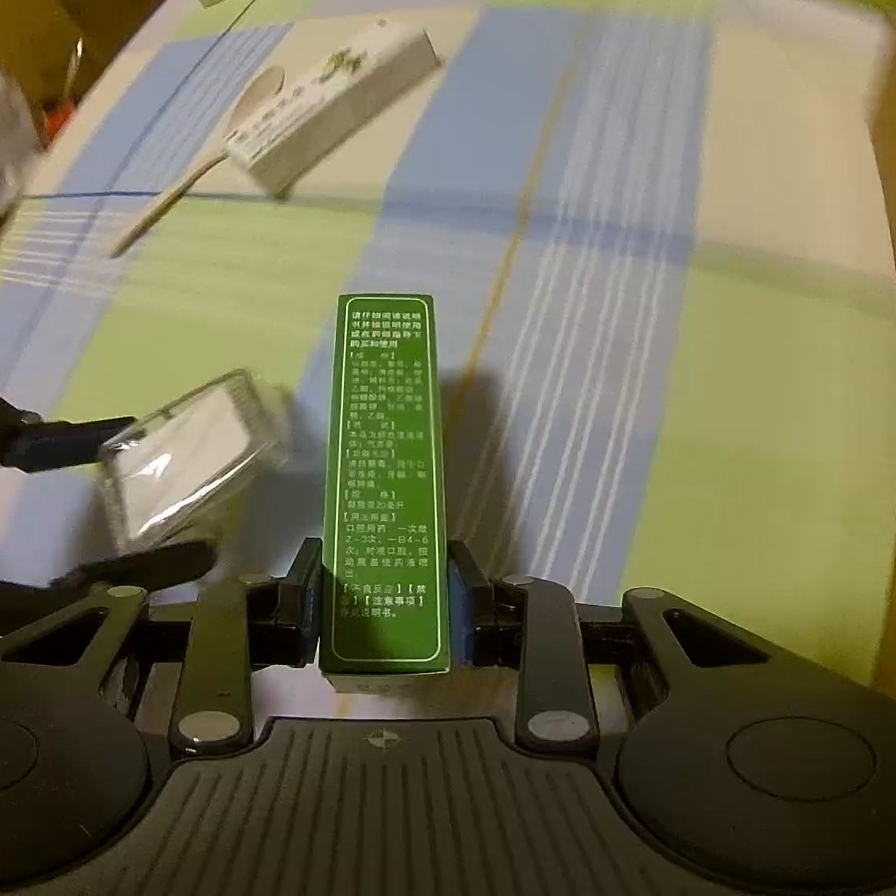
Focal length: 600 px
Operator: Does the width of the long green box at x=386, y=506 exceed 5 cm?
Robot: no
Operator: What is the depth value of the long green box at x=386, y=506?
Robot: Looks like 12.8 cm.
